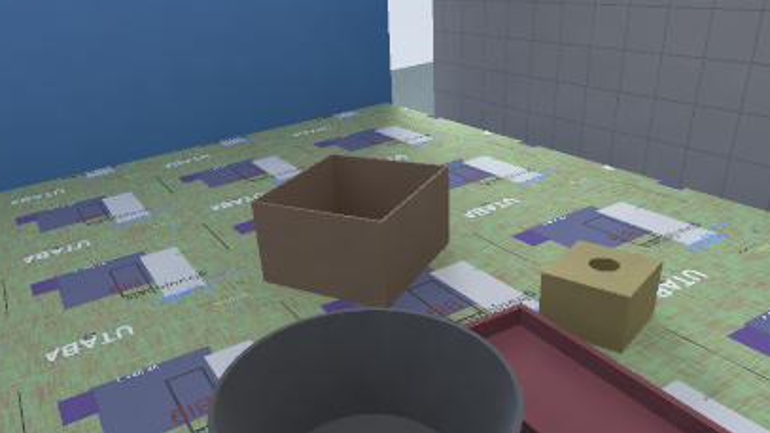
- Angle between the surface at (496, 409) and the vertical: 16°
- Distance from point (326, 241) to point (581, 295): 206 mm
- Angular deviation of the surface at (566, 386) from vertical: 90°
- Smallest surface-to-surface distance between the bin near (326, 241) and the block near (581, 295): 119 mm
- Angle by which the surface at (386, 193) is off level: 90°
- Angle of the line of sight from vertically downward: 66°
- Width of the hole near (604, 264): 22 mm
